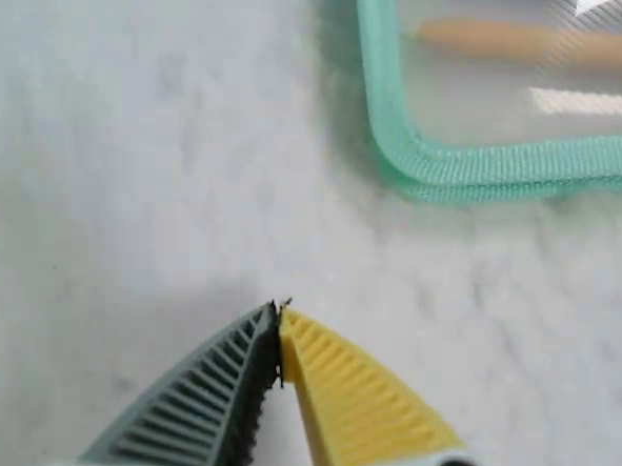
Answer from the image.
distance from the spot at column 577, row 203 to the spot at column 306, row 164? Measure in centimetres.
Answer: around 10.3 centimeters
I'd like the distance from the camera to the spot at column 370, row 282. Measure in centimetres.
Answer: around 17.8 centimeters
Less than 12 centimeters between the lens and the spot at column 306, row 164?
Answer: no
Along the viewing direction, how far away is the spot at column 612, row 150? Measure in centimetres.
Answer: around 17.1 centimeters
